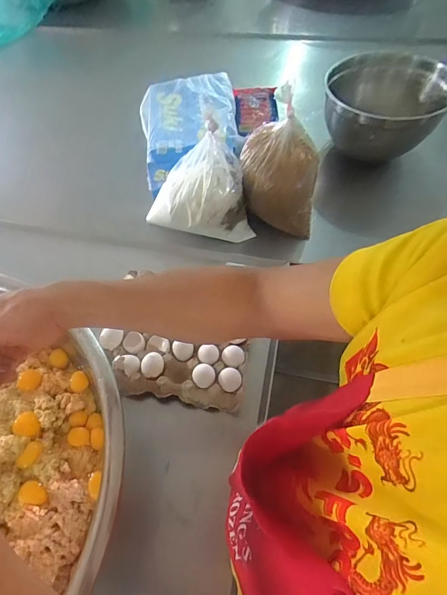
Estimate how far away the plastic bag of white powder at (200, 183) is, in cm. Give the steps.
Endpoints: (207, 106), (207, 237)
Actual size ~ 30.6 cm
Apparent size = 237 - 106 = 131 px
Focal length ~ 360 px
Distance = focal length * actual size / apparent size = 360 * 30.6 / 131 = 84.1 cm
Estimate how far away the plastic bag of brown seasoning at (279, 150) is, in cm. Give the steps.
Endpoints: (291, 81), (271, 227)
Actual size ~ 33.3 cm
Apparent size = sqrt((291 - 271)**2 + (227 - 81)**2) = 147 px
Distance = focal length * actual size / apparent size = 360 * 33.3 / 147 = 81.6 cm
